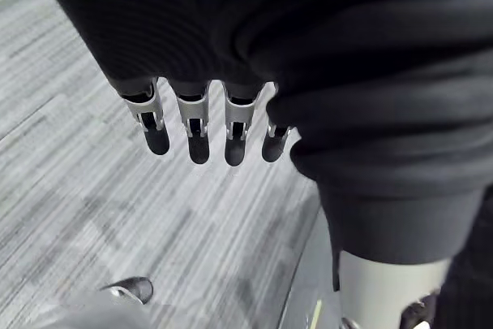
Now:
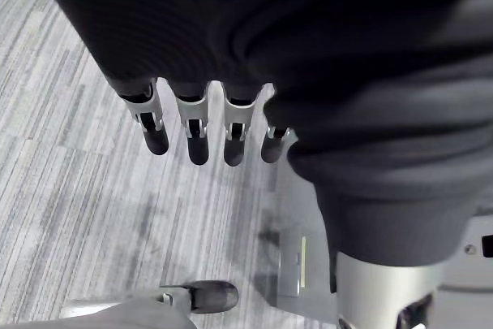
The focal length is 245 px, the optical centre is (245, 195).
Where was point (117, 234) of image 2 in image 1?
[148, 234]
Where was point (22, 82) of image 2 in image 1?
hidden
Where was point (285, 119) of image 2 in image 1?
on the gripper
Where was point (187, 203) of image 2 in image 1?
[218, 229]
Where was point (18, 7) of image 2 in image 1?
hidden
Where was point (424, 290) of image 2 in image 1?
on the gripper
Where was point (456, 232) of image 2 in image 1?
on the gripper
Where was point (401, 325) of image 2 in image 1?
on the gripper
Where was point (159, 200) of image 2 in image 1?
[195, 217]
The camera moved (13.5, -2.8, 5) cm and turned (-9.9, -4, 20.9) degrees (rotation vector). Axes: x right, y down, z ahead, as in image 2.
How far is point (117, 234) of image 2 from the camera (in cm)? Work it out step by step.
In image 1: (148, 234)
Lens distortion: small
With the camera's turn undone = (148, 234) rotated by (9.9, 4, -20.9) degrees = (181, 219)
Shift in x = 181 - 117 = 64 px
Pixels from centre = 181 - 245 = -64 px
Depth = (focal length * move right - pixels from centre * move ahead) / shift = (245 * 13.5 - (-64) * 5) / 64 = (3307.5 - (-320)) / 64 = 3627.5 / 64 = 56.7 cm
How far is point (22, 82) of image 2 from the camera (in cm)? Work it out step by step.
In image 1: hidden, so can't triangulate
Depth: about 62.7 cm
